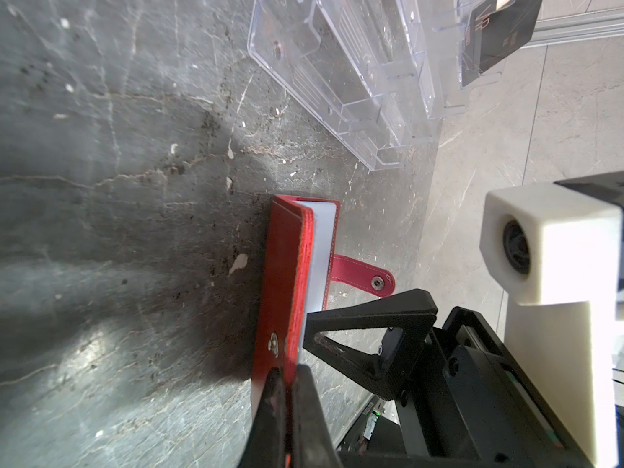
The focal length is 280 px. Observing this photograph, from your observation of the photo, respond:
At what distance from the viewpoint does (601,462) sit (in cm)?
10.0

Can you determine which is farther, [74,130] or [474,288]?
[474,288]

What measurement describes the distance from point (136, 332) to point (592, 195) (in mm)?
151

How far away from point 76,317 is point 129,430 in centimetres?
5.0

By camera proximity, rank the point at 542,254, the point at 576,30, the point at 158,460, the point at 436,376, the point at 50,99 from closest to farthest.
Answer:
the point at 50,99, the point at 542,254, the point at 158,460, the point at 436,376, the point at 576,30

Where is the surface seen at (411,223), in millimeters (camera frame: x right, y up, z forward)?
(187, 20, 553)

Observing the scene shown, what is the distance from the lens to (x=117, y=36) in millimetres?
77

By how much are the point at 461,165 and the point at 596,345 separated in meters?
0.717

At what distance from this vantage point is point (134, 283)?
0.094 meters

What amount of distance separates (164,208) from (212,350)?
0.070 meters

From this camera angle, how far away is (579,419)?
0.103m

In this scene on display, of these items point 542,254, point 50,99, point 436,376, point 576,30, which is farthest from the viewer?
point 576,30

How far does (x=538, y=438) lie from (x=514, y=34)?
0.827 ft

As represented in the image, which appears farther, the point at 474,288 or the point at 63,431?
the point at 474,288

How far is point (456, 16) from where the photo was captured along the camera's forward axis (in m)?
0.183

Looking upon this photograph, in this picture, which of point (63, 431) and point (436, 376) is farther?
point (436, 376)

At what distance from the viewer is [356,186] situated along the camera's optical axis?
0.268 metres

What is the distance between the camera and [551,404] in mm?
115

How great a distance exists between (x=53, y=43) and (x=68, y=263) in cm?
5.5

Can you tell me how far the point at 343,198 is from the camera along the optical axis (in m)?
0.243

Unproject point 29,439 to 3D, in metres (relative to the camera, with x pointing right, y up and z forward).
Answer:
(-0.081, -0.055, 0.076)

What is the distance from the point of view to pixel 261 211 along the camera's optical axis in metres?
0.149

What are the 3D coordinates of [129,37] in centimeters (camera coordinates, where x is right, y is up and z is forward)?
(-5.6, 5.6, 8.0)
